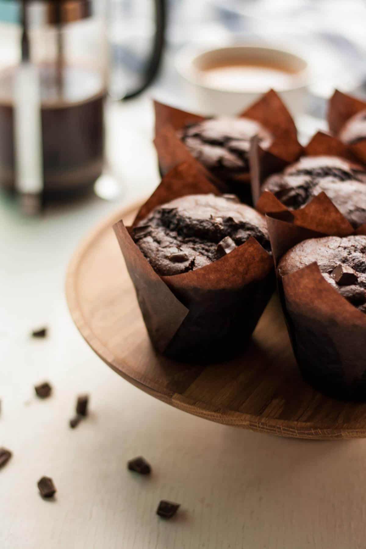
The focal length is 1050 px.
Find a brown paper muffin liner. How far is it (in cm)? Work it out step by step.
Location: (199, 292)
Opposite edges: (163, 179), (222, 357)
Size in pixels = √((222 − 163)² + (357 − 179)²) = 188 px
True size ≈ 9.0 cm
Distance from the camera = focal length × true size / size in pixels = 1050 × 9.0 / 188 = 50.3 cm
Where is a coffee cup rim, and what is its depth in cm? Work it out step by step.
Location: (202, 52)
Opposite edges: (175, 62), (308, 67)
Size in pixels = √((308 − 175)² + (67 − 62)²) = 133 px
True size ≈ 9.5 cm
Distance from the camera = focal length × true size / size in pixels = 1050 × 9.5 / 133 = 75.0 cm
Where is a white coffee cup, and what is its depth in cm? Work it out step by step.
Location: (242, 77)
Opposite edges: (180, 74), (308, 78)
Size in pixels = √((308 − 180)² + (78 − 74)²) = 128 px
True size ≈ 9.2 cm
Distance from the camera = focal length × true size / size in pixels = 1050 × 9.2 / 128 = 75.5 cm
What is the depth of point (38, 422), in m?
0.54
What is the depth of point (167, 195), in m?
0.56
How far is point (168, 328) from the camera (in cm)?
50.6
